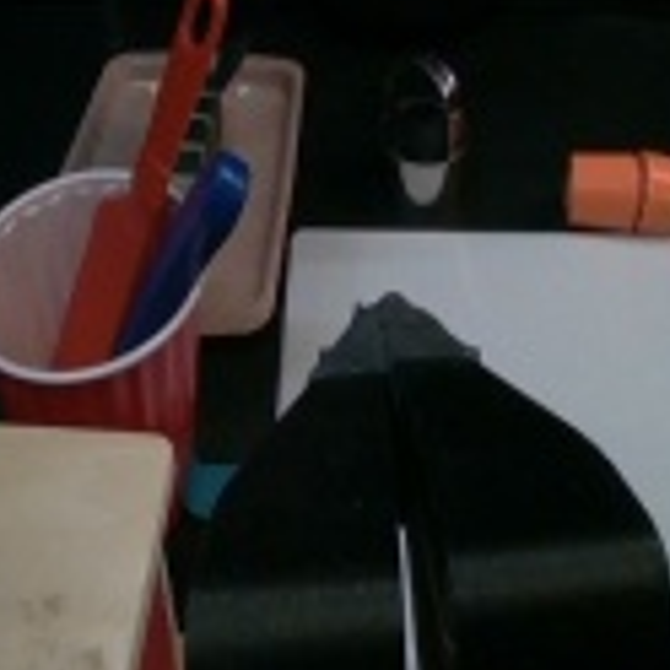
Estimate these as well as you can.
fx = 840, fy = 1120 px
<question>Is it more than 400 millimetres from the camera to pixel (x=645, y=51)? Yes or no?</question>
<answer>yes</answer>
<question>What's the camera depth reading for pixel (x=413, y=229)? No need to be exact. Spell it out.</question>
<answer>four hundred eighty-three millimetres</answer>
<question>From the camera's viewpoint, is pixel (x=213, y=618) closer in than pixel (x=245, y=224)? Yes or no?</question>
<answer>yes</answer>
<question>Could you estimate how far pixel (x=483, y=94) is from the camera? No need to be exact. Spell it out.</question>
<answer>five hundred fifty-seven millimetres</answer>
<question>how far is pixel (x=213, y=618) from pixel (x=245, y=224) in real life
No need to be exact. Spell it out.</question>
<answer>four hundred eleven millimetres</answer>
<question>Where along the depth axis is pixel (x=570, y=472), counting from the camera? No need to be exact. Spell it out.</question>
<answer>eighty-eight millimetres</answer>
